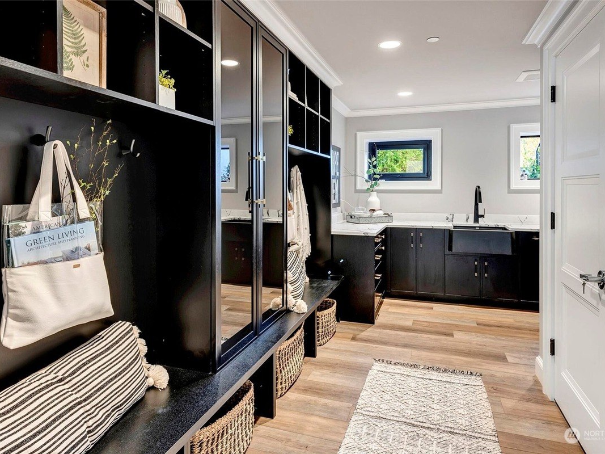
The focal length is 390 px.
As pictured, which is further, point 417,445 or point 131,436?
point 417,445

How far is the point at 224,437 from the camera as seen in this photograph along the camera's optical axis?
172 centimetres

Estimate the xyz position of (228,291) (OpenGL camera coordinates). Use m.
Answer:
(-0.38, -0.34, -2.03)

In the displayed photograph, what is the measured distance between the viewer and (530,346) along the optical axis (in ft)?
10.9

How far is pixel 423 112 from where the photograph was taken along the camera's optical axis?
5100 mm

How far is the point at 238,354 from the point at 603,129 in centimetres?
202

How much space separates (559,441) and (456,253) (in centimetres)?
270

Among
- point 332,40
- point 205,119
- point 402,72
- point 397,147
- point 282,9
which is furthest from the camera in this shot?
point 397,147

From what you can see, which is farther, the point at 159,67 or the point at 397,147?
the point at 397,147

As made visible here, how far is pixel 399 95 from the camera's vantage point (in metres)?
4.44

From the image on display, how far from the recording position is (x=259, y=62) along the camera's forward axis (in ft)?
7.47

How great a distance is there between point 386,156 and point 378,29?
2789mm

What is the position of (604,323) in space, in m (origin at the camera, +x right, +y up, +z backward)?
(1.34, -0.43, -1.73)

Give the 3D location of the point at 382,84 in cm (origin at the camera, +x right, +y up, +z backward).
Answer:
(82, 146, -399)

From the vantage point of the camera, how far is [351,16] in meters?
2.44

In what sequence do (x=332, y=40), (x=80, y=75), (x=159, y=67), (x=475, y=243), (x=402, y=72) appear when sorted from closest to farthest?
(x=80, y=75), (x=159, y=67), (x=332, y=40), (x=402, y=72), (x=475, y=243)

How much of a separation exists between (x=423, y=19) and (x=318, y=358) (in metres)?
2.50

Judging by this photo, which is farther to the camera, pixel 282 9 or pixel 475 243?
pixel 475 243

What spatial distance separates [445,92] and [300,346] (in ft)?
10.7

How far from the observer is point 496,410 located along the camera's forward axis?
231cm

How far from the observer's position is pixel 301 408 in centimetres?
233

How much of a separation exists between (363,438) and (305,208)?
5.93 ft

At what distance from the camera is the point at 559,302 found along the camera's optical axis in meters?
2.35
